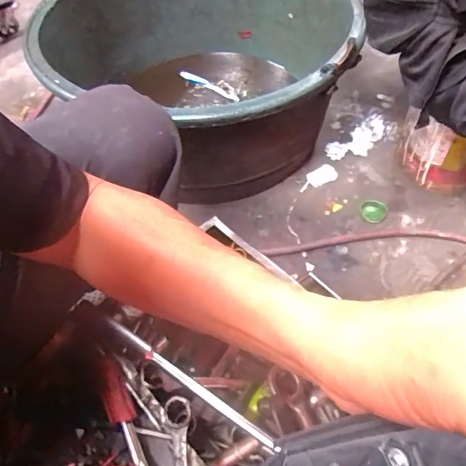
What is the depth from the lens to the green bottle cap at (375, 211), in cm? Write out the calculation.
Opposite edges: (359, 211), (387, 211)
Real size across the line of sight ≈ 5.1 cm
Size in pixels = 387 - 359 = 28 px
Focal length ≈ 430 px
Distance from the camera = focal length × real size / size in pixels = 430 × 5.1 / 28 = 78.3 cm
